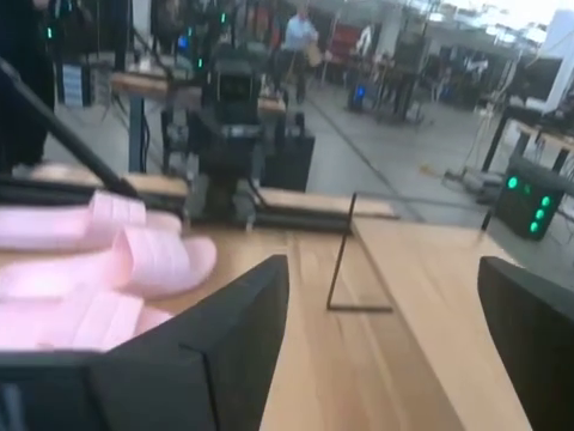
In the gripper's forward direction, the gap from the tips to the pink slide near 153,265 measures 33 centimeters.
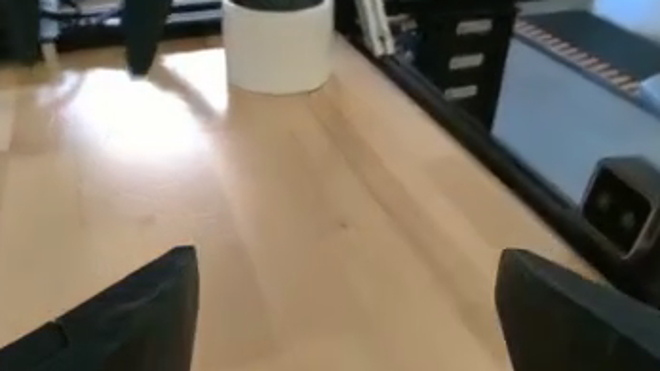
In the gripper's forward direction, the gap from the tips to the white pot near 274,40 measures 42 centimeters.
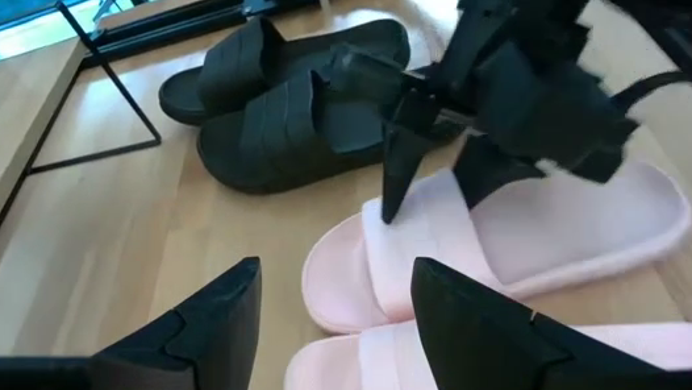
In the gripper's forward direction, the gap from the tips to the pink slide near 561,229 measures 18 centimeters.
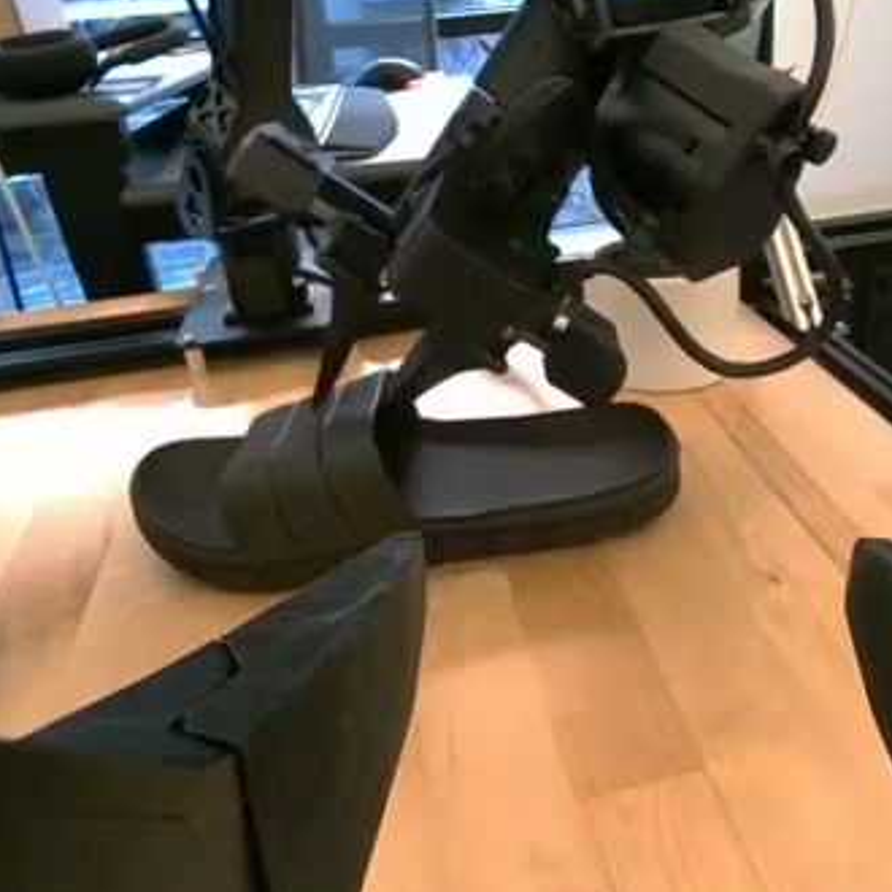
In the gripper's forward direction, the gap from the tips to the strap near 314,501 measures 25 centimeters.
